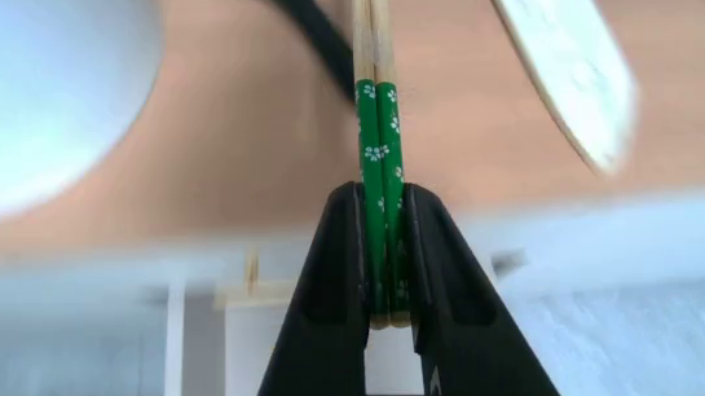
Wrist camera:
* **depth at the spot at pixel x=166, y=188:** 239 millimeters
* **viewer distance to the spot at pixel x=546, y=352:** 912 millimeters
* **the spot at pixel x=419, y=175 depth estimate:** 239 millimeters
* **the spot at pixel x=97, y=190 observed depth:** 236 millimeters
